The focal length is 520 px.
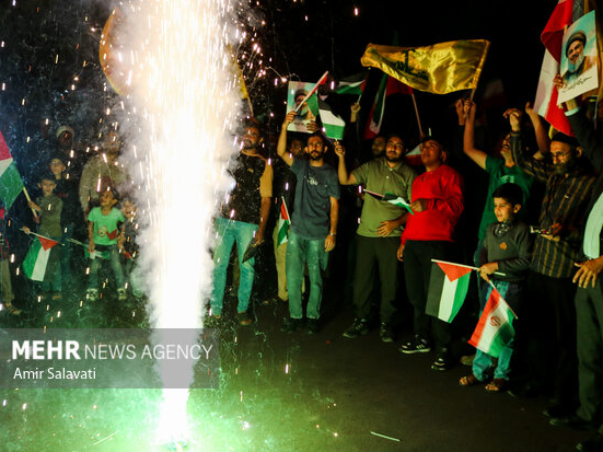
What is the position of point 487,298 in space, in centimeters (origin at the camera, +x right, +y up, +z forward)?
(184, -71, 505)

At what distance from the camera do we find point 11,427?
4.09 m

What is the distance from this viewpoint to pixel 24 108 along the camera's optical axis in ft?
39.6

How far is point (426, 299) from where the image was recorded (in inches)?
232

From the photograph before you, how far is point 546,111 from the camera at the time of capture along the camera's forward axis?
197 inches

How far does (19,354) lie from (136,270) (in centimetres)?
246

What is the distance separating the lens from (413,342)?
19.6ft

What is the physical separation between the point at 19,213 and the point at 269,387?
5.05m

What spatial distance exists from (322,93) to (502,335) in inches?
155

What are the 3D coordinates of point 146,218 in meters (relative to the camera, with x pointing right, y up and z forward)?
(-2.59, 0.13, 8.68)

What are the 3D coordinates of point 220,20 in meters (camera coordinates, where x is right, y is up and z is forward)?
(-1.09, 2.77, 6.98)

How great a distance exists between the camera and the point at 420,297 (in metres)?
5.93

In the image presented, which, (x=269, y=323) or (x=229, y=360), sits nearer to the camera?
(x=229, y=360)

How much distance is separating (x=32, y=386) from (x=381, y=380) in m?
3.31

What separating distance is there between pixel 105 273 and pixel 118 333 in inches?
64.1

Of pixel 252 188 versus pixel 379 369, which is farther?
pixel 252 188

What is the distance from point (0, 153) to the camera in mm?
7302

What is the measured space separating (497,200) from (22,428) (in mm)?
4551

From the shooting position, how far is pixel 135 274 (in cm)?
795

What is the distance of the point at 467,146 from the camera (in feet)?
19.5

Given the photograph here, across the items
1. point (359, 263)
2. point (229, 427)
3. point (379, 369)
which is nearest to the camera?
point (229, 427)

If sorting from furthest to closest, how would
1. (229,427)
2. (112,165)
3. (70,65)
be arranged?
(70,65)
(112,165)
(229,427)

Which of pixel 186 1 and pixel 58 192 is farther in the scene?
pixel 58 192
